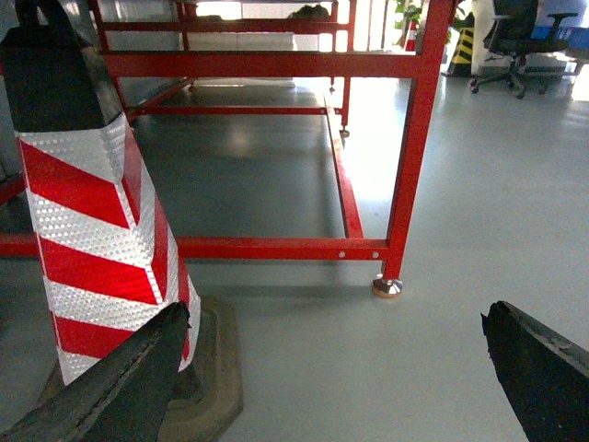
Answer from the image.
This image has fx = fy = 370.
Is the spot at (137, 285) nearer to the camera than the spot at (92, 160), or the other way round? -> the spot at (92, 160)
Is the spot at (417, 173) nearer to the camera than the spot at (110, 288), or the other way round? -> the spot at (110, 288)
Is the spot at (395, 419) nearer to the camera than the spot at (116, 179), or the other way round? -> the spot at (116, 179)
What's the range from the camera to the spot at (97, 180) in inches? A rough figure will do. -> 19 inches
what is distance between the spot at (395, 419) and the spot at (137, 285)
(in inches) A rough figure will do. -> 20 inches
